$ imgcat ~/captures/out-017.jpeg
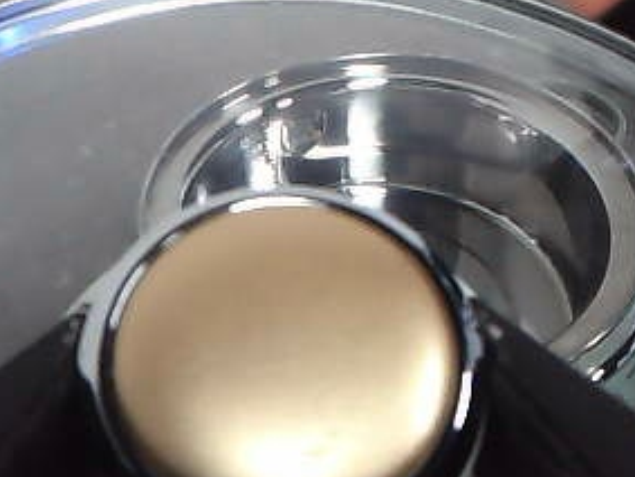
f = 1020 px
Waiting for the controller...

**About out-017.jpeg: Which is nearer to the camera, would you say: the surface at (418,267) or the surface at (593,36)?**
surface at (418,267)

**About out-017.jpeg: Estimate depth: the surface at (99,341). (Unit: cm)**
10.8

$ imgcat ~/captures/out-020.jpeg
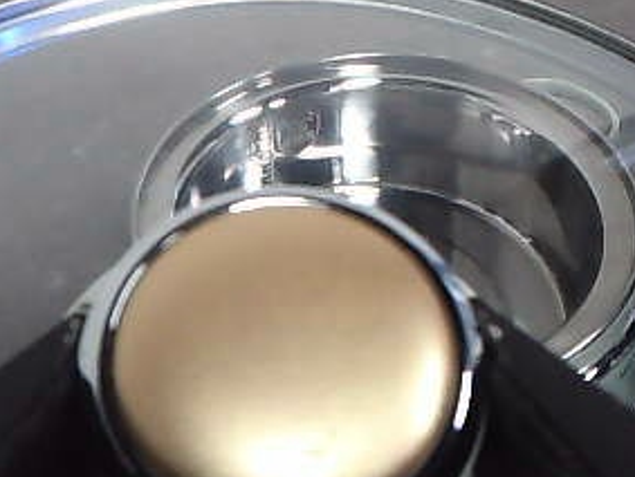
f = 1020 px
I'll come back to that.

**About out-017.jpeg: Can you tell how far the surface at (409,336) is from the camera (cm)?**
10.3

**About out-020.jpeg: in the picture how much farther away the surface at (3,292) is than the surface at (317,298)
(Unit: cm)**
50.5

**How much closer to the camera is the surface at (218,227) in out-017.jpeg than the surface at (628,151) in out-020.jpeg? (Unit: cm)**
9.3

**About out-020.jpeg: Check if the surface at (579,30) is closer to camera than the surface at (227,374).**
No

